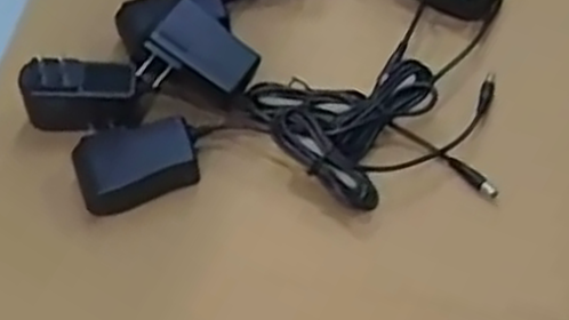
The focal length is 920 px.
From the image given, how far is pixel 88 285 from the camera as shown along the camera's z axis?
53.9 centimetres

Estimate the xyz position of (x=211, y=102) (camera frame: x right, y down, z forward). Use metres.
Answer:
(-0.046, -0.036, 0.579)

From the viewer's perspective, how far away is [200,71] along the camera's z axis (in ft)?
1.872

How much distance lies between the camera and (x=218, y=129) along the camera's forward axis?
584 mm

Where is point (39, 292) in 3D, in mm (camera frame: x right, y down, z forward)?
(-146, 79, 542)

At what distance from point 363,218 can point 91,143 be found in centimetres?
17.2

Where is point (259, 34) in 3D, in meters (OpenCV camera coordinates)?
(-0.017, -0.088, 0.650)

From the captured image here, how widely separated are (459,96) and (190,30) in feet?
0.589

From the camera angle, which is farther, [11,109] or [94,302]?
[11,109]

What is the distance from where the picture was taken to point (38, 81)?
562 mm

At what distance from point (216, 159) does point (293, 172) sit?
5.0 cm

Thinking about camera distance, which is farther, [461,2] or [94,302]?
[461,2]

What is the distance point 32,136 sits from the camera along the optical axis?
1.919 feet

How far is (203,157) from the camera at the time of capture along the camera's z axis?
57.9cm

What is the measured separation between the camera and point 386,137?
1.918ft

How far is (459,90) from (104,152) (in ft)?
0.759

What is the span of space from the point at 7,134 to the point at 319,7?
23.0cm

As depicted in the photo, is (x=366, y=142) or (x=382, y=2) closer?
(x=366, y=142)

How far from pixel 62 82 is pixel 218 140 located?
10.3 centimetres

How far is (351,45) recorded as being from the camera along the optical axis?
2.122 feet

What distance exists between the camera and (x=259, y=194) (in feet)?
1.843
